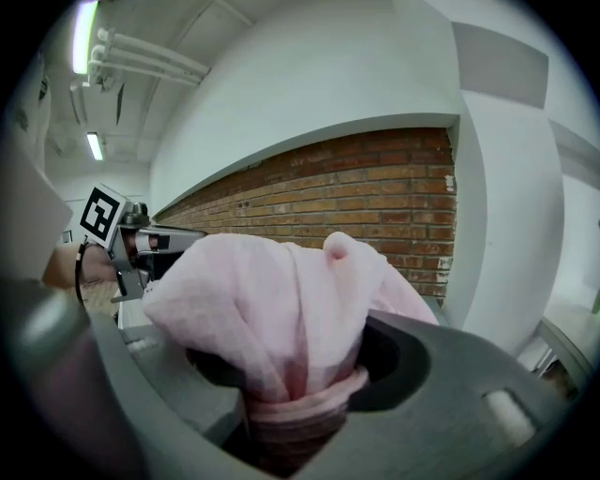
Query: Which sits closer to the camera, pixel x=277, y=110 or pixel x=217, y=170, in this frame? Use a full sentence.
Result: In the comparison between pixel x=277, y=110 and pixel x=217, y=170, the closer to the camera is pixel x=277, y=110.
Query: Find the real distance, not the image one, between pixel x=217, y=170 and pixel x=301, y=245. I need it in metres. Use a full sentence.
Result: The real-world distance between pixel x=217, y=170 and pixel x=301, y=245 is approximately 0.721 metres.
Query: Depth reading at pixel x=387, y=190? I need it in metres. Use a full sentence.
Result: Pixel x=387, y=190 lies at roughly 0.496 metres from the camera.
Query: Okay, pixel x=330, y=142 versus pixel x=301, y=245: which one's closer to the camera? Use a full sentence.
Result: For pixel x=330, y=142 versus pixel x=301, y=245, closer to the camera is pixel x=330, y=142.
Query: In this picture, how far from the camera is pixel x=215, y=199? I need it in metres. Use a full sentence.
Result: In camera coordinates, pixel x=215, y=199 has a depth of 1.074 metres.
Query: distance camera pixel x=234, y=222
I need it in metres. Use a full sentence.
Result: Relative to the camera, pixel x=234, y=222 sits at a depth of 0.973 metres.
